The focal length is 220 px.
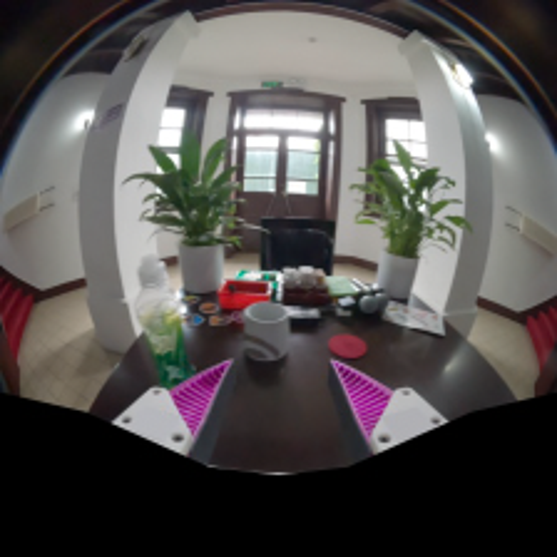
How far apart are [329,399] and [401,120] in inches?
175.38

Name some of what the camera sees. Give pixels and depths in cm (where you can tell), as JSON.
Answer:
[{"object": "white cup", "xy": [267, 326], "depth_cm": 32.2}, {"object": "green bottle", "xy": [172, 364]}, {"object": "dark worktop", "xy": [274, 428], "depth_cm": 21.5}]

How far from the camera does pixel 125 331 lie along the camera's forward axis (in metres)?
1.115

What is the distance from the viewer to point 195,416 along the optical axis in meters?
0.075

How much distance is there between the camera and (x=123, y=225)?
3.113 feet

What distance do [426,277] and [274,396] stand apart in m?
1.151

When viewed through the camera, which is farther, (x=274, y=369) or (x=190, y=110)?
(x=190, y=110)

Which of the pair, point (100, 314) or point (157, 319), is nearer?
point (157, 319)

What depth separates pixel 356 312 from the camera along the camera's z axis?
1.682 ft

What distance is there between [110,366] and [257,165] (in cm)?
402.6

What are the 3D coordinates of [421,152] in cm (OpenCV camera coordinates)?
(239.7, -210.5, 259.6)

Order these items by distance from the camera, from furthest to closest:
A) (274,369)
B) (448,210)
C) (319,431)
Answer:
(448,210), (274,369), (319,431)

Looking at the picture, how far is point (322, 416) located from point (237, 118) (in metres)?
4.803

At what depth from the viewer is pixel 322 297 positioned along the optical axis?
550 mm

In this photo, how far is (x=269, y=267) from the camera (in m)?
1.125

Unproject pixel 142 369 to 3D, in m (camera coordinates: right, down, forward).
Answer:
(-0.225, 0.151, 0.281)

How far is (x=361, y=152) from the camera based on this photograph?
3304 mm

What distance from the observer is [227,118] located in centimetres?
331.1
